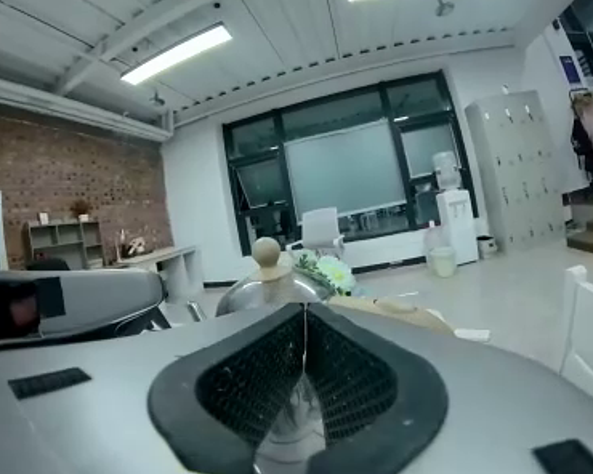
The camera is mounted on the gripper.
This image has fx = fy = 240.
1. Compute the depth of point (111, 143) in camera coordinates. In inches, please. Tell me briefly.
Looking through the camera, point (111, 143) is about 108.2 inches away.
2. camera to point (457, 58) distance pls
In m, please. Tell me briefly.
The z-distance from the camera to point (457, 58) is 2.355 metres.
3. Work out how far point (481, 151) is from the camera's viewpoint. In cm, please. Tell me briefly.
In this image, the depth of point (481, 151) is roughly 232.9 centimetres.
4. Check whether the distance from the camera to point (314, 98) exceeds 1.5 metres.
yes
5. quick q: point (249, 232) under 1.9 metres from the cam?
no
